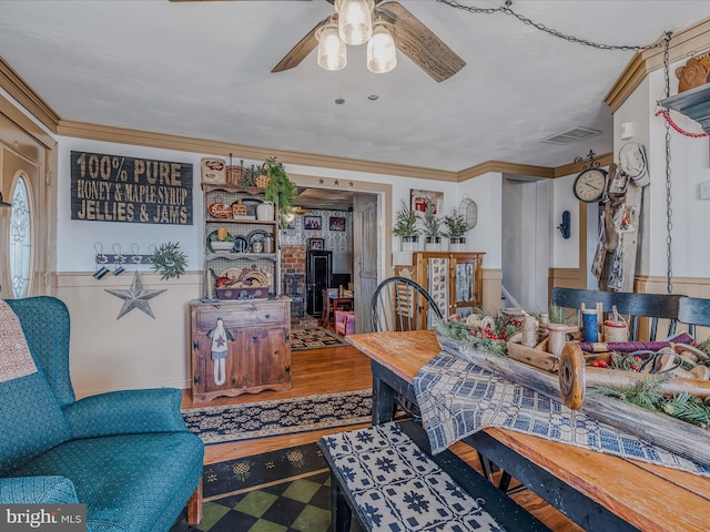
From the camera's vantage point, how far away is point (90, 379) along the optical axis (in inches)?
125

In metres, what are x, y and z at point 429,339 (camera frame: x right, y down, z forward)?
(0.35, 0.35, 1.71)

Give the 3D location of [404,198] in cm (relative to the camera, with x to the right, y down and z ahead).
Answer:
(61, -84, 452)

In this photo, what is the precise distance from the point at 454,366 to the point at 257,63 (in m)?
2.06

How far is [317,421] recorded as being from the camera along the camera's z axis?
268 cm

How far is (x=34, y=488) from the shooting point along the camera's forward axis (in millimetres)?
867

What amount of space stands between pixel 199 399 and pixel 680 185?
367 centimetres

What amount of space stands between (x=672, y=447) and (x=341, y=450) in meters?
0.97

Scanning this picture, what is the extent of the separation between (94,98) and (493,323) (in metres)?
3.11

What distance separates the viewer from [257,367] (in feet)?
10.7

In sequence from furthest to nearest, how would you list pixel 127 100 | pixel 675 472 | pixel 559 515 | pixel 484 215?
1. pixel 484 215
2. pixel 127 100
3. pixel 559 515
4. pixel 675 472

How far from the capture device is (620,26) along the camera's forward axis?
6.14 ft

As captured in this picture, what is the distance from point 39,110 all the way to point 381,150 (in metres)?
2.89

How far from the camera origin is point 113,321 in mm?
3254

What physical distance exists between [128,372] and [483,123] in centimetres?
384

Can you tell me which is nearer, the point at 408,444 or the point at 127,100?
the point at 408,444

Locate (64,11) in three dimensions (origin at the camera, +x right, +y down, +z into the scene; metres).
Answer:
(-1.39, -1.22, 1.74)

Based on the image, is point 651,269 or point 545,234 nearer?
point 651,269

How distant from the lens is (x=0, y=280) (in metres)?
2.22

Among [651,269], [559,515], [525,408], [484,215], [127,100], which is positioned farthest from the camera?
[484,215]

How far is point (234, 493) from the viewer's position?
1847mm

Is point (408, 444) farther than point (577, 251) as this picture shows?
No

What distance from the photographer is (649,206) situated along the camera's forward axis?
219 cm
